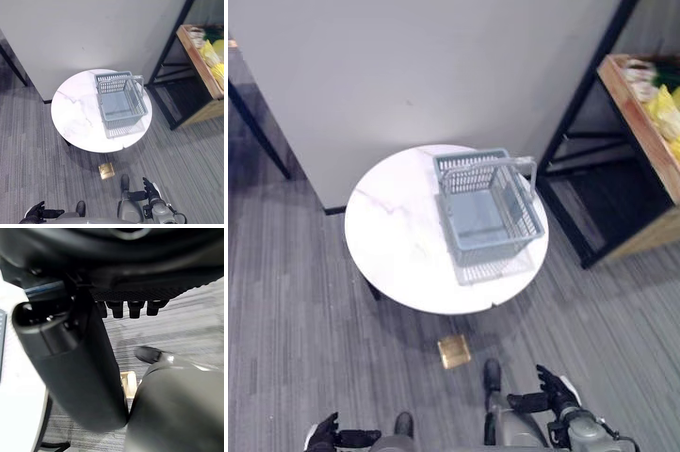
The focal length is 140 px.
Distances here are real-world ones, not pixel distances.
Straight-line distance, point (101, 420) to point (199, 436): 59 mm.
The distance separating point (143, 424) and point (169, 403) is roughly 23 mm.
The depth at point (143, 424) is 89 mm.
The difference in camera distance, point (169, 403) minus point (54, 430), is -695 mm.
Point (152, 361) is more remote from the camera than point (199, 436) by 537 mm.
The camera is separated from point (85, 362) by 66 mm.
